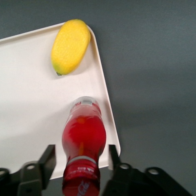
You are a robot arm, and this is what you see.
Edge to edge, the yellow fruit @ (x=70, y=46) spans 4.7 centimeters.
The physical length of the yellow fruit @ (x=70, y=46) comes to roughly 8.8 centimeters.
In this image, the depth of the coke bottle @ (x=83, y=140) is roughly 15.4 centimeters.
